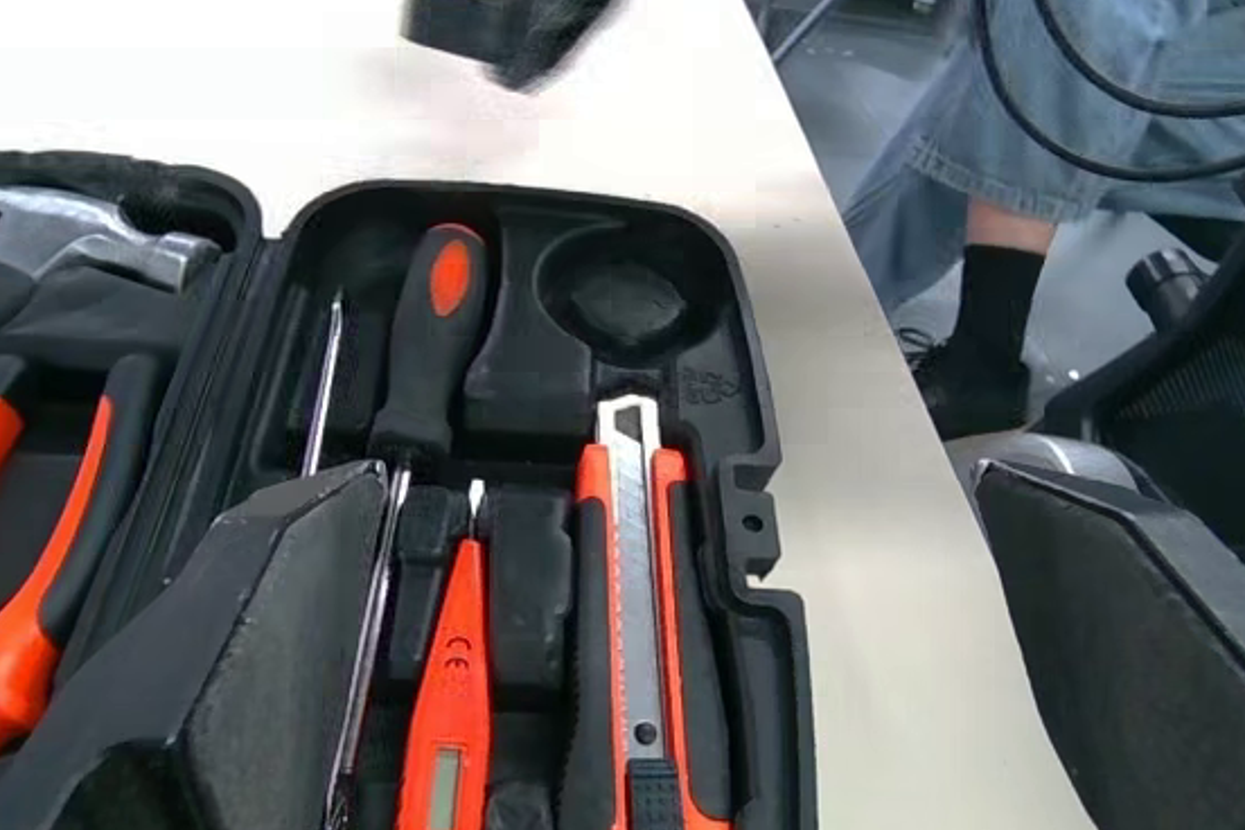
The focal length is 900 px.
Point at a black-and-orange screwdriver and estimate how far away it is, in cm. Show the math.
Position in the image: (447, 747)
Endpoints: (413, 713), (491, 724)
Span in pixels = √((491 − 413)² + (724 − 713)²) = 79 px
Real span ≈ 1.6 cm
Depth = focal length × real span / span in pixels = 900 × 1.6 / 79 = 18.2 cm
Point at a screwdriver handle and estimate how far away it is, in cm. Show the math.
Position in the image: (438, 321)
Endpoints: (392, 334), (470, 353)
Span in pixels = √((470 − 392)² + (353 − 334)²) = 80 px
Real span ≈ 2.2 cm
Depth = focal length × real span / span in pixels = 900 × 2.2 / 80 = 24.8 cm
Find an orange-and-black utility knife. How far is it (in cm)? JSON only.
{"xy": [643, 810], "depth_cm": 17.6}
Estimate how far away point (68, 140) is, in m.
0.292
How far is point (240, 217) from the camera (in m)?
0.261
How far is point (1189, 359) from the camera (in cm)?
64.6
